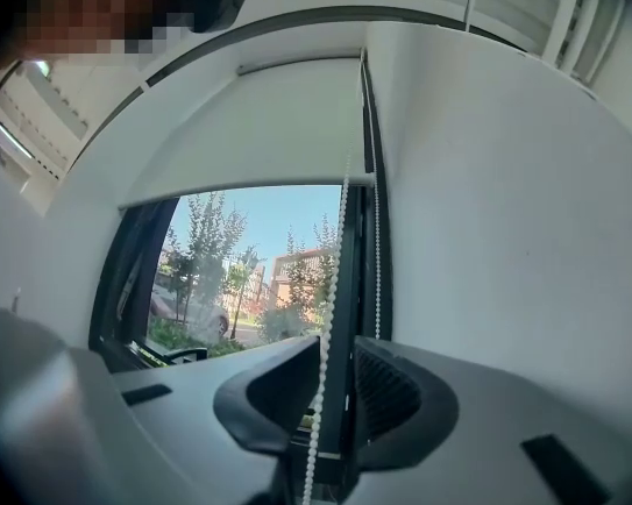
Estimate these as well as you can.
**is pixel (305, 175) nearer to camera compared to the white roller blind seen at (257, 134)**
Yes

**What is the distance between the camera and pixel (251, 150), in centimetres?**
34.5 cm

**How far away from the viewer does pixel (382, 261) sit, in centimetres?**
21.7 cm

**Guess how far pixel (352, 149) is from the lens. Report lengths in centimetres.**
30.1 cm

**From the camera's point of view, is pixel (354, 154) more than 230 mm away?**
Yes

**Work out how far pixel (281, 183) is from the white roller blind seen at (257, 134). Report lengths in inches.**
7.8 in

